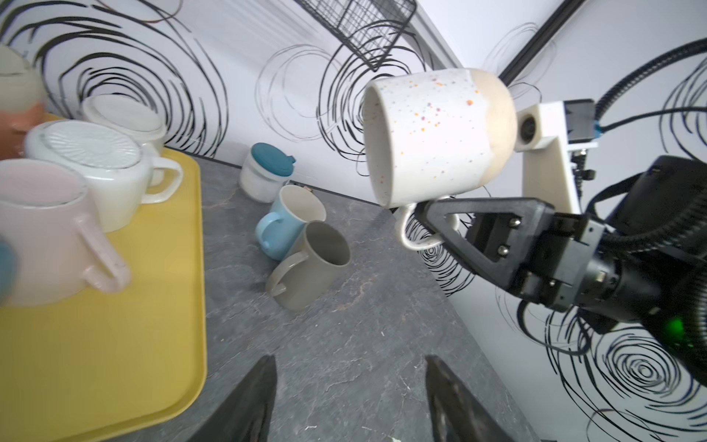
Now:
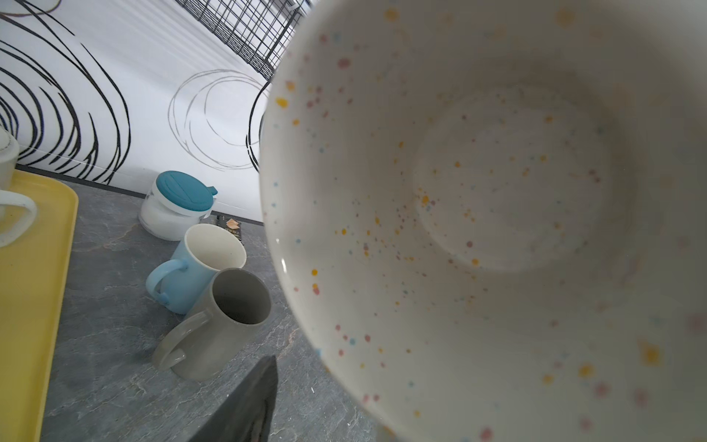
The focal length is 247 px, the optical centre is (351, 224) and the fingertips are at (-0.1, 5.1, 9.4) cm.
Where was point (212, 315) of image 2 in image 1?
[307, 255]
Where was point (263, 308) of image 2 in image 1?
[344, 254]
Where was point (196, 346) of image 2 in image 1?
[293, 281]
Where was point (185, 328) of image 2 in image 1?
[288, 263]
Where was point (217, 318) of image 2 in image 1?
[310, 258]
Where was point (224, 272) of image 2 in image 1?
[312, 223]
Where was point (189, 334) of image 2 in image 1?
[291, 269]
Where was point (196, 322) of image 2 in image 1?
[295, 259]
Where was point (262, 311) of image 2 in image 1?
[344, 256]
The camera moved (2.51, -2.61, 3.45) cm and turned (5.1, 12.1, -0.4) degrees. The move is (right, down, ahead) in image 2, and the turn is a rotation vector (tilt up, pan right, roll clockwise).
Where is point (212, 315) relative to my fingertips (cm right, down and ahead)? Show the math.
Same point in image 1: (307, 255)
Lens distortion: small
Without the rotation = (307, 255) rotated by (-5.1, -12.1, 0.4) degrees = (249, 280)
Parallax in x = 249 - 212 = 37 px
Pixels from centre = 249 - 351 = -102 px
Depth = (focal length * move right - pixels from centre * move ahead) / parallax = (247 * 2.51 - (-102) * 3.45) / 37 = (619.97 - (-351.9)) / 37 = 971.87 / 37 = 26.3 cm
Right of the camera ≈ -14.8 cm
Down from the camera ≈ 9.0 cm
Offset = (right, down, depth) - fingertips = (-14.8, 9.0, 26.3) - (-0.1, 5.1, 9.4) = (-14.7, 3.9, 16.9) cm
Between the fingers? no
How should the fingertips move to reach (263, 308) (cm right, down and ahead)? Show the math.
Same point in image 1: (344, 254)
Lens distortion: small, but non-square pixels can throw off triangulation
Estimated depth ≈ 31.9 cm
Right of the camera ≈ -11.3 cm
Down from the camera ≈ 10.1 cm
Offset = (right, down, depth) - fingertips = (-11.3, 10.1, 31.9) - (-0.1, 5.1, 9.4) = (-11.2, 5.0, 22.5) cm
Between the fingers? no
